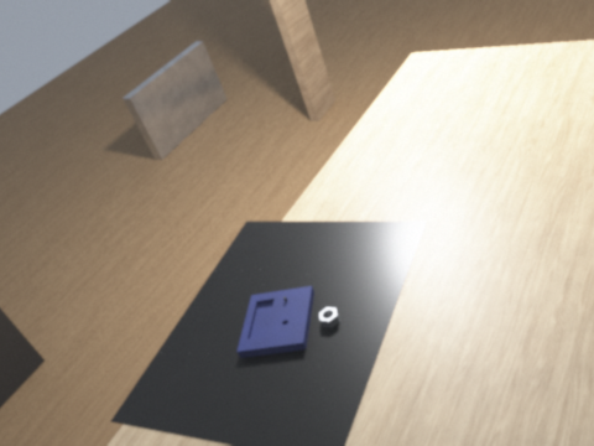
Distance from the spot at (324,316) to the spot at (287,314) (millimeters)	71
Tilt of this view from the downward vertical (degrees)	56
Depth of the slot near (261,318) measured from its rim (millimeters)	9
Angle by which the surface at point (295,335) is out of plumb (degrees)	90
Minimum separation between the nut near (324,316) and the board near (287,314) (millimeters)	22
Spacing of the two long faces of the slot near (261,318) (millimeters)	36
